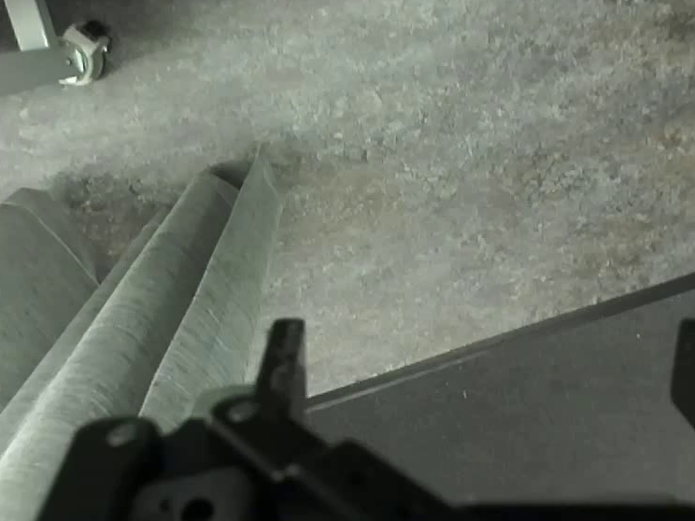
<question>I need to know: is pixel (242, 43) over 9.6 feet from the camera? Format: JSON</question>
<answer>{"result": false}</answer>
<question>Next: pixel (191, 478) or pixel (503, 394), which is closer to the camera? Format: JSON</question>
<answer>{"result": "pixel (191, 478)"}</answer>
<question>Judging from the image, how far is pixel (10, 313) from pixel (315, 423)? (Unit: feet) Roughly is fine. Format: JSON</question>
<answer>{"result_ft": 3}</answer>
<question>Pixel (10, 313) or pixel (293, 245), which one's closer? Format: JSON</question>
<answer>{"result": "pixel (10, 313)"}</answer>
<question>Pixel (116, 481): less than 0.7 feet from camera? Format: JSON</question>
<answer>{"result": true}</answer>
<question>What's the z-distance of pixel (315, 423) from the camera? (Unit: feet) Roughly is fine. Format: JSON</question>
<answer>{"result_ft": 5}</answer>
